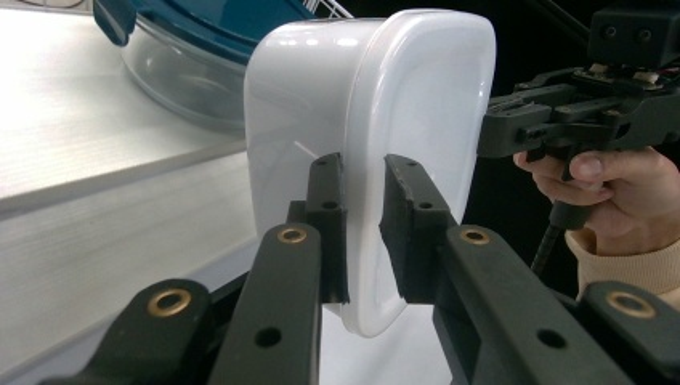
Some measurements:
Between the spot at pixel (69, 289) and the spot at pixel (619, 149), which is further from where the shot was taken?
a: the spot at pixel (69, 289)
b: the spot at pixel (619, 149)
a
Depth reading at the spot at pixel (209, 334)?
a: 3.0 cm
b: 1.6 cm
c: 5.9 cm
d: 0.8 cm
c
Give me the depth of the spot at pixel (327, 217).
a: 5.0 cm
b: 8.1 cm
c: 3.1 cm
b
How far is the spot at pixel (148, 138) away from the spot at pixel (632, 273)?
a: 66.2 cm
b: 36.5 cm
b
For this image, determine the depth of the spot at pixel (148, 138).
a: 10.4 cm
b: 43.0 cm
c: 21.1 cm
c
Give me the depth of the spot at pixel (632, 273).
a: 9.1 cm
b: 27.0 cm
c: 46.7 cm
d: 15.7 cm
b
